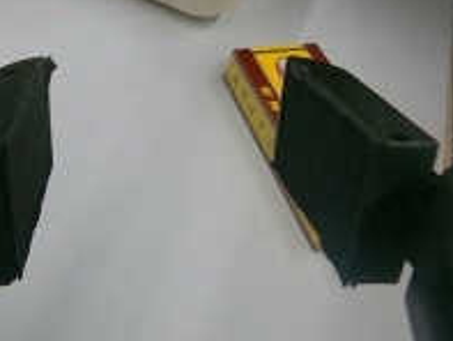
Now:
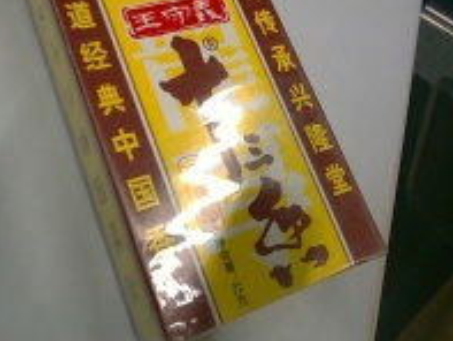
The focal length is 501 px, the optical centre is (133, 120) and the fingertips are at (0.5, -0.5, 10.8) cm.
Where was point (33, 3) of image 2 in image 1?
[244, 106]
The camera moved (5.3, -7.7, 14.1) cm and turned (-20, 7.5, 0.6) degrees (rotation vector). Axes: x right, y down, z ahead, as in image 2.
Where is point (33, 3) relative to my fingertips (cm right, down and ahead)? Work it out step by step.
Match in image 1: (244, 106)
Lens distortion: small
With the camera's turn undone = (244, 106) rotated by (20, -7.5, -0.6) degrees = (181, -77)
Shift in x = 181 - 33 = 148 px
Pixels from centre = 181 - 133 = 48 px
Depth = (focal length · move right - pixels from centre · move ahead) / shift = (501 · 5.3 - 48 · 14.1) / 148 = (2655.3 - 676.8) / 148 = 1978.5 / 148 = 13.4 cm
Right of the camera = (x - centre x) · depth / focal length = (33 - 133) · 13.4 / 501 = -2.7 cm
Down from the camera = (y - centre y) · depth / focal length = (3 - 120) · 13.4 / 501 = -3.1 cm
From the fingertips = (right, down, depth) - fingertips = (-2.7, -3.1, 13.4) - (0.5, -0.5, 10.8) = (-3.2, -2.6, 2.6) cm
If I closed now, would that point be between the fingertips? no
